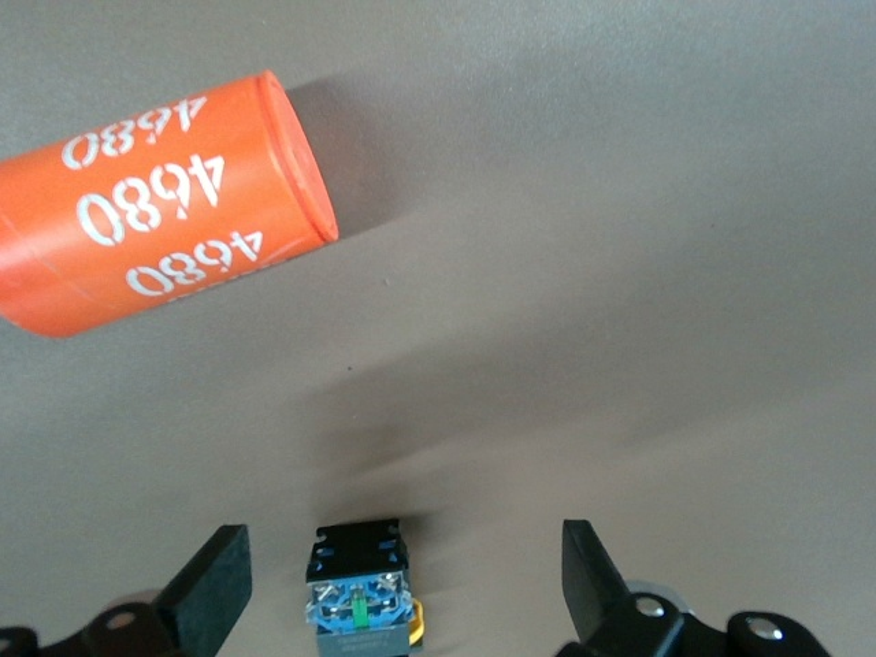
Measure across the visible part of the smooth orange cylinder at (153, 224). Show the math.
Physical size ≈ 4.2 cm
Opposite edges: (118, 122), (179, 297)
Apparent size = √((179 − 118)² + (297 − 122)²) = 185 px
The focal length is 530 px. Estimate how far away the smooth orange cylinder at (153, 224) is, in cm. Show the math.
Depth = focal length × physical size / apparent size = 530 × 4.2 / 185 = 12.0 cm
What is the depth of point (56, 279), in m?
0.120
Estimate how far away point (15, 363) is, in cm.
17.0
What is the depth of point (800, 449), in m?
0.221
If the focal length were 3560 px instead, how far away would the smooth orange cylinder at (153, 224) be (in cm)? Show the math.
Depth = focal length × physical size / apparent size = 3560 × 4.2 / 185 = 80.8 cm
